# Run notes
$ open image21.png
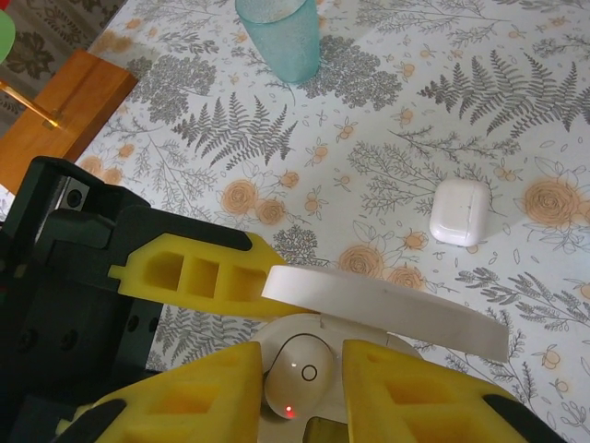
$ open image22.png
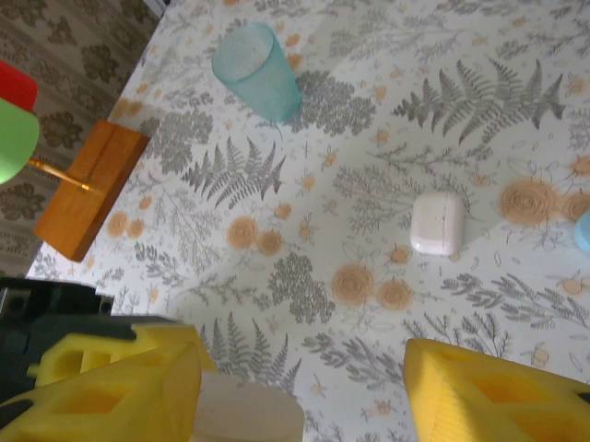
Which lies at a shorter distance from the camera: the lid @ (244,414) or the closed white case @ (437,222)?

lid

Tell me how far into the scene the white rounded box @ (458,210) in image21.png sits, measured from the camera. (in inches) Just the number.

12.0

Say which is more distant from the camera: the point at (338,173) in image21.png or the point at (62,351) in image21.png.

point at (338,173) in image21.png

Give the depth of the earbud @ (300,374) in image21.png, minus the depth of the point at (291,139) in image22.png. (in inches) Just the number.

-13.8

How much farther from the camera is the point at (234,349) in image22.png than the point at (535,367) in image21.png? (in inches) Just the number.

4.3

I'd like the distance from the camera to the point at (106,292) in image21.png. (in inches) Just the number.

4.8

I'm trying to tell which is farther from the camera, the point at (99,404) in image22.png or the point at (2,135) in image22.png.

point at (2,135) in image22.png

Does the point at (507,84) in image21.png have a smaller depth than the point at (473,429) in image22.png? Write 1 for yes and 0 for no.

0

